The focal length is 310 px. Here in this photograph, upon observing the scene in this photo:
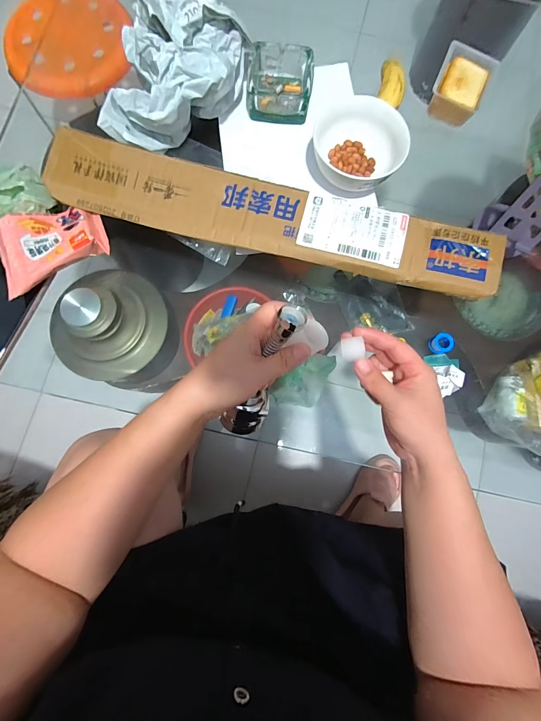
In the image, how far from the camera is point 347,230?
386mm

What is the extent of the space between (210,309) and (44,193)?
10.73 inches

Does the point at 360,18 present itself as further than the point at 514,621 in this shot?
Yes

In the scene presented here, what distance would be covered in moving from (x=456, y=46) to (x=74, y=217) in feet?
1.89

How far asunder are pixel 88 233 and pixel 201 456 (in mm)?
613

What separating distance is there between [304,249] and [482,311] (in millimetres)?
441

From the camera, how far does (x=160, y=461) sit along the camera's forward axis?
0.27 metres

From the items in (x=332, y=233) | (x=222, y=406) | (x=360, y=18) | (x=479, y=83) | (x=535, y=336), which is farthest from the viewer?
(x=360, y=18)

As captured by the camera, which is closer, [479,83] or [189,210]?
[189,210]

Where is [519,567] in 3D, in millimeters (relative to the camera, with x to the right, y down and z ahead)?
(898, 746, 1126)

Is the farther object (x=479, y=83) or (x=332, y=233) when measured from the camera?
(x=479, y=83)

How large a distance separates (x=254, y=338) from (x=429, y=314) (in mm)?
471

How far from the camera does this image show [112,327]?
0.43m

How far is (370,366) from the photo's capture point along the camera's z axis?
0.965 feet

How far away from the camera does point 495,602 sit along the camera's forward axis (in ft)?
0.85

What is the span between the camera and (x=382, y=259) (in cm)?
38.1

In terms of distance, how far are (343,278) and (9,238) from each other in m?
0.50

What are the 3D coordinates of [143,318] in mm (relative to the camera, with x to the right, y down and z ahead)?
(-193, -64, 476)

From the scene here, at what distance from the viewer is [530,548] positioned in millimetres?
1093

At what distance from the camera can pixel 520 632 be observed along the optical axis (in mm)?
262

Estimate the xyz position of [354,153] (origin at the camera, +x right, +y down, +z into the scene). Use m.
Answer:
(0.119, -0.295, 0.444)

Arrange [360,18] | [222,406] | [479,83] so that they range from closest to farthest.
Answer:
[222,406] → [479,83] → [360,18]

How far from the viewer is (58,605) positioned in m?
0.24
